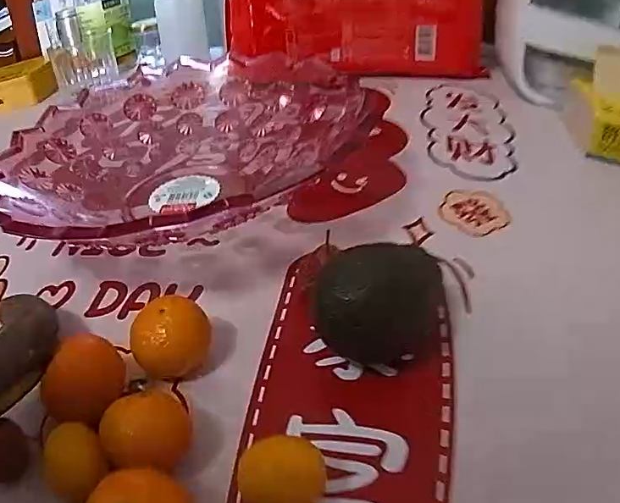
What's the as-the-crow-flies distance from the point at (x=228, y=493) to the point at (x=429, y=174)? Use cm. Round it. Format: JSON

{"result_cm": 29}

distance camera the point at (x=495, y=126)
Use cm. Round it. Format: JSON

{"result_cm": 48}

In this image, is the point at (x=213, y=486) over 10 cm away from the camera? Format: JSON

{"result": true}

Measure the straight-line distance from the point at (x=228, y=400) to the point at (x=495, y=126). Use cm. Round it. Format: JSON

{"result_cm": 38}

